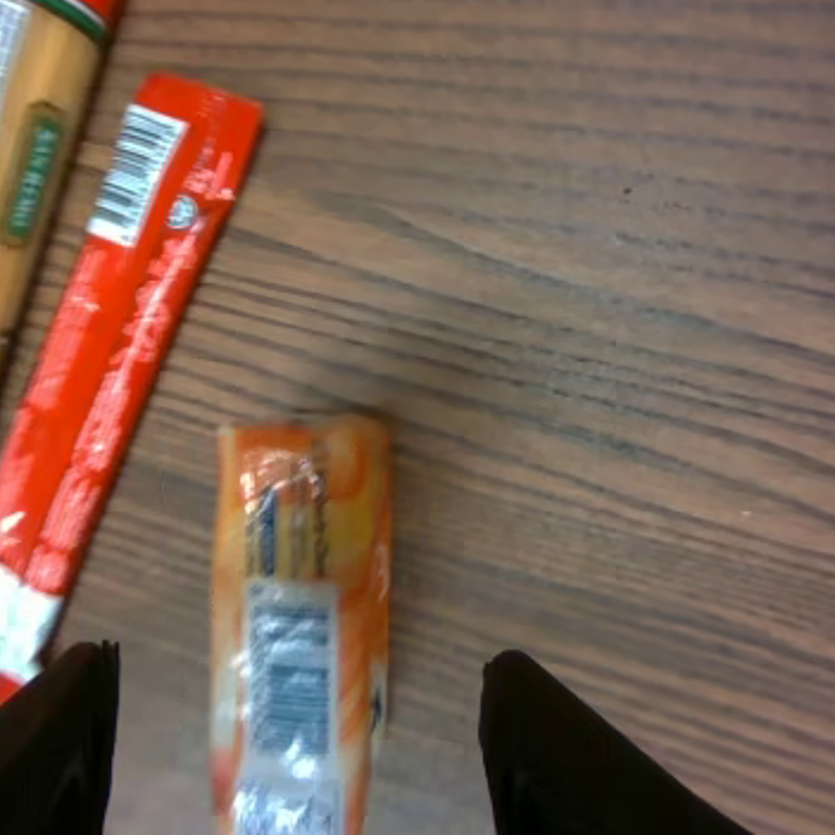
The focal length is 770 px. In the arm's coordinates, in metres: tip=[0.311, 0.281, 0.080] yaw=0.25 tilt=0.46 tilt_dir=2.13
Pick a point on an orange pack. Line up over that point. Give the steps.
Orange pack: pixel (303, 491)
Where the gripper would land: (334, 619)
Error right in the image ≈ -0.005 m
Error up in the image ≈ 0.021 m
Image right, in the arm's axes = (cos(yaw), sin(yaw)) = (cos(0.25), sin(0.25)) = (0.969, 0.247)
Image up, in the arm's axes = (-sin(yaw), cos(yaw)) = (-0.247, 0.969)
Move = error right * image right + error up * image up = -0.005 * (0.969, 0.247) + 0.021 * (-0.247, 0.969) = (-0.010, 0.019) m
New position = tip + move = (0.311, 0.281) + (-0.010, 0.019) = (0.301, 0.300) m
Distance to move = sqrt((-0.010)^2 + 0.019^2) = 0.021 m
Already lined up (within 0.02 m)? 0.021 >= 0.02, so no
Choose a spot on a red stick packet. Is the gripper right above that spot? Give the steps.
Red stick packet: pixel (186, 136)
Where the gripper would land: (334, 619)
Error right in the image ≈ -0.040 m
Error up in the image ≈ 0.098 m
Image right, in the arm's axes = (cos(yaw), sin(yaw)) = (cos(0.25), sin(0.25)) = (0.969, 0.247)
Image up, in the arm's axes = (-sin(yaw), cos(yaw)) = (-0.247, 0.969)
Move = error right * image right + error up * image up = -0.040 * (0.969, 0.247) + 0.098 * (-0.247, 0.969) = (-0.063, 0.085) m
New position = tip + move = (0.311, 0.281) + (-0.063, 0.085) = (0.248, 0.366) m
Distance to move = sqrt((-0.063)^2 + 0.085^2) = 0.106 m
Lined up (within 0.02 m)? 0.106 >= 0.02, so no
